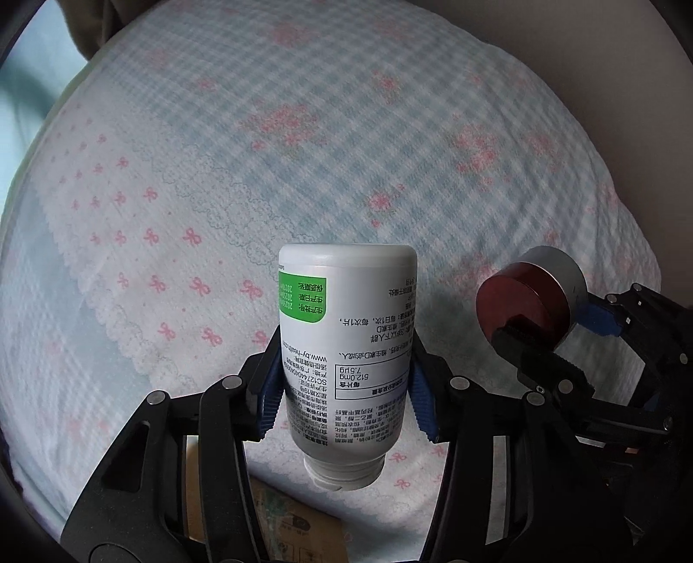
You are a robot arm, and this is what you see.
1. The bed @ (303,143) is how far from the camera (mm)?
Depth: 186 millimetres.
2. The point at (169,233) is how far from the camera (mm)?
Depth: 174 millimetres.
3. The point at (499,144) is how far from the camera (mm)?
Depth: 195 millimetres.
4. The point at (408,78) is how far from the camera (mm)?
Depth: 194 millimetres.
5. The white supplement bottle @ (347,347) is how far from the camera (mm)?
Depth: 78 millimetres.
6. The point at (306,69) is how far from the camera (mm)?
Depth: 188 millimetres.
